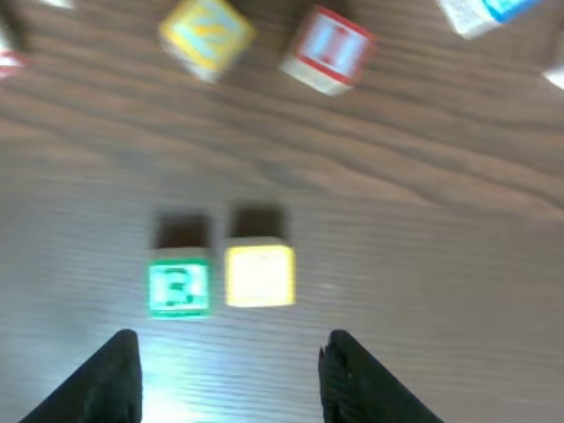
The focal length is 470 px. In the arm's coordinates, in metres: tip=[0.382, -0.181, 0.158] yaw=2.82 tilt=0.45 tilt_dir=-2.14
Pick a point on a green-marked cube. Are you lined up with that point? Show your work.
Green-marked cube: at (180, 265)
Going straight down, the gripper lands at: (189, 249)
Offset right in the image ≈ -0.005 m
Offset up in the image ≈ -0.006 m
Image right, in the arm's axes = (cos(yaw), sin(yaw)) = (cos(2.82), sin(2.82)) = (-0.949, 0.316)
Image up, in the arm's axes = (-sin(yaw), cos(yaw)) = (-0.316, -0.949)
Move = offset right × image right + offset up × image up = -0.005 × (-0.949, 0.316) + (-0.006) × (-0.316, -0.949) = (0.007, 0.004) m
New position = tip + move = (0.382, -0.181) + (0.007, 0.004) = (0.389, -0.177) m
Length of the move = √(0.007² + 0.004²) = 0.008 m
Lined up (within 0.02 m)? 0.008 < 0.02, so yes
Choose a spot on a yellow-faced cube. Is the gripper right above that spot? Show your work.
Yellow-faced cube: at (260, 257)
Going straight down, the gripper lands at: (189, 249)
Offset right in the image ≈ 0.034 m
Offset up in the image ≈ -0.002 m
Image right, in the arm's axes = (cos(yaw), sin(yaw)) = (cos(2.82), sin(2.82)) = (-0.949, 0.316)
Image up, in the arm's axes = (-sin(yaw), cos(yaw)) = (-0.316, -0.949)
Move = offset right × image right + offset up × image up = 0.034 × (-0.949, 0.316) + (-0.002) × (-0.316, -0.949) = (-0.032, 0.013) m
New position = tip + move = (0.382, -0.181) + (-0.032, 0.013) = (0.350, -0.168) m
Length of the move = √((-0.032)² + 0.013²) = 0.035 m
Lined up (within 0.02 m)? 0.035 ≥ 0.02, so no
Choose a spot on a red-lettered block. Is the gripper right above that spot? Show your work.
Red-lettered block: at (334, 45)
Going straight down, the gripper lands at: (189, 249)
Offset right in the image ≈ 0.069 m
Offset up in the image ≈ 0.103 m
Image right, in the arm's axes = (cos(yaw), sin(yaw)) = (cos(2.82), sin(2.82)) = (-0.949, 0.316)
Image up, in the arm's axes = (-sin(yaw), cos(yaw)) = (-0.316, -0.949)
Move = offset right × image right + offset up × image up = 0.069 × (-0.949, 0.316) + 0.103 × (-0.316, -0.949) = (-0.098, -0.076) m
New position = tip + move = (0.382, -0.181) + (-0.098, -0.076) = (0.284, -0.257) m
Length of the move = √((-0.098)² + (-0.076)²) = 0.124 m
Lined up (within 0.02 m)? 0.124 ≥ 0.02, so no
